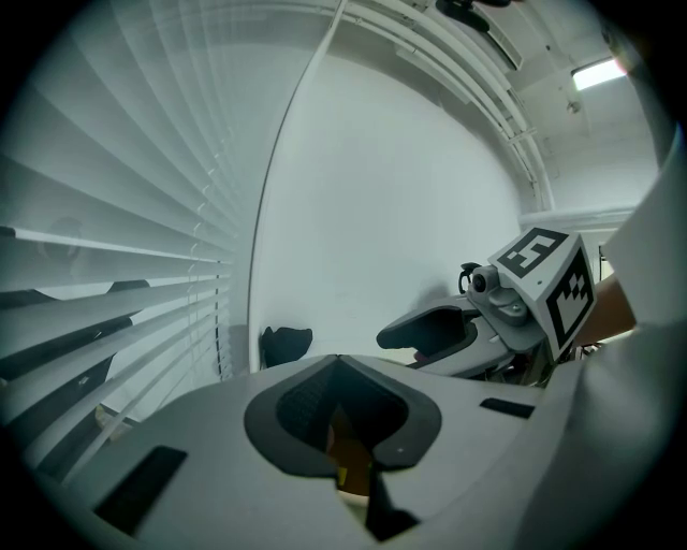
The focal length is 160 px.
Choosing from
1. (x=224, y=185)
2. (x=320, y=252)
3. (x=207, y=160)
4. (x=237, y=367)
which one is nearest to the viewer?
(x=207, y=160)

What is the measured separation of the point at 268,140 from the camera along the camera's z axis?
0.29 metres

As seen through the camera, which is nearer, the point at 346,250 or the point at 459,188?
the point at 346,250

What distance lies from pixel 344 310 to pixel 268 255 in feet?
1.27

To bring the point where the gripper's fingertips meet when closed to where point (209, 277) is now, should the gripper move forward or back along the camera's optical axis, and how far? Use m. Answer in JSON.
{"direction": "forward", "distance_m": 0.083}

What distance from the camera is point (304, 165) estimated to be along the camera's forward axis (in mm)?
623

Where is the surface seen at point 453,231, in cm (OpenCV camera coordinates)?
(73.9, -27.2, 92.0)

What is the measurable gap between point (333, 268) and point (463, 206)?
3.529 feet

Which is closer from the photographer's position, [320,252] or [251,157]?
[251,157]

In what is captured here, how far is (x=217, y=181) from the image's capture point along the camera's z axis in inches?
6.33

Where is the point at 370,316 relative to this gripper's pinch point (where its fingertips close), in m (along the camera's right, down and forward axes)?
(0.131, 0.150, 0.622)

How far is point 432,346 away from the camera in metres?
0.16

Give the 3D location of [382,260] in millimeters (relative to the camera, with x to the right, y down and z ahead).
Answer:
(197, -58, 748)

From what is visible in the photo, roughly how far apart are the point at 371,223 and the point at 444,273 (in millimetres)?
566

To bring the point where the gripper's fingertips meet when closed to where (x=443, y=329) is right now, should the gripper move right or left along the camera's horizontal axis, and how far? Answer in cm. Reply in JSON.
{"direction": "right", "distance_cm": 10.6}

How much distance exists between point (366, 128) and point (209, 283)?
1029 millimetres

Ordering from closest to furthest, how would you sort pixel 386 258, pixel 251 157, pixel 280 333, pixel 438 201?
1. pixel 251 157
2. pixel 280 333
3. pixel 386 258
4. pixel 438 201

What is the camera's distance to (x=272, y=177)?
12.57 inches

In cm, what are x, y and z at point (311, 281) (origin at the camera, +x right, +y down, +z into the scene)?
(-11.8, 3.7, 64.7)

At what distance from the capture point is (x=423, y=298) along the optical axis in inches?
32.85

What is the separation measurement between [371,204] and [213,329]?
0.75 m

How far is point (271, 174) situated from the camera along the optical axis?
0.31m

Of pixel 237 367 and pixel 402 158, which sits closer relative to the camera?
pixel 237 367

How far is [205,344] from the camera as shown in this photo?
180 millimetres

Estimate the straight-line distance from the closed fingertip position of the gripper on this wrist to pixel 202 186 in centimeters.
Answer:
21.9

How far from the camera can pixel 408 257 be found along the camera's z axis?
79.6cm

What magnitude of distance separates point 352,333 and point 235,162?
0.71 m
